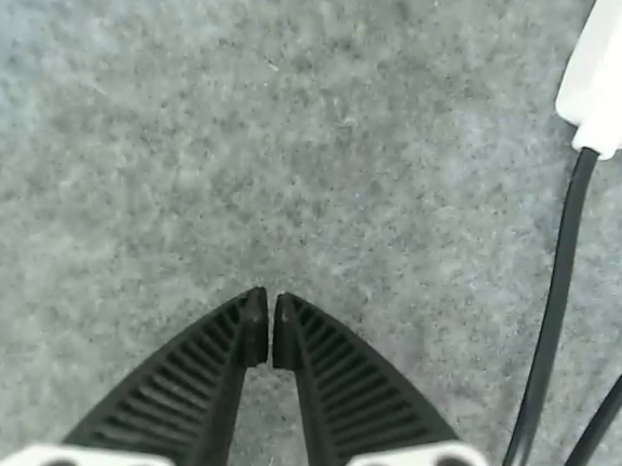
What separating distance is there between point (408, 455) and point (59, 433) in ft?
0.297

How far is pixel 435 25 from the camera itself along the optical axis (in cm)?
14.1

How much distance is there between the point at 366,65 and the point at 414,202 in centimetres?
4.1

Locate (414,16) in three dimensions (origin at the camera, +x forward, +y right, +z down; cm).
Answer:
(14.0, 3.0, -6.2)

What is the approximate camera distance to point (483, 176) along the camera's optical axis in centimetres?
14.4

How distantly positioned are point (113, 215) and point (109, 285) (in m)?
0.018

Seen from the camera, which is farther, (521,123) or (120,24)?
(521,123)

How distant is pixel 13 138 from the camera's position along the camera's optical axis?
12.0 centimetres

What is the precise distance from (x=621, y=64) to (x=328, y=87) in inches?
3.20

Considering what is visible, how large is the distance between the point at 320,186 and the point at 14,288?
8.1 centimetres

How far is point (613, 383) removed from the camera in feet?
0.506

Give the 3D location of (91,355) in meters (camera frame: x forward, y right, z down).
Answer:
(0.122, -0.055, 0.031)

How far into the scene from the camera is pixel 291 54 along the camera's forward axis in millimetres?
133

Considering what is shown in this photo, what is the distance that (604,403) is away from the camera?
149mm

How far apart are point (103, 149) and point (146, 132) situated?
1.2 centimetres

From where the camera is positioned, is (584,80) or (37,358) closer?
(37,358)

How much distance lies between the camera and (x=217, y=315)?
114 millimetres

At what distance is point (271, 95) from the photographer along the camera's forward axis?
132 millimetres

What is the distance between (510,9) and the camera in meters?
0.146

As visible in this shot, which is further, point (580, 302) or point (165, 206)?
point (580, 302)

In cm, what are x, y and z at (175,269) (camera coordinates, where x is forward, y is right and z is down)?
(12.7, -3.5, 0.9)
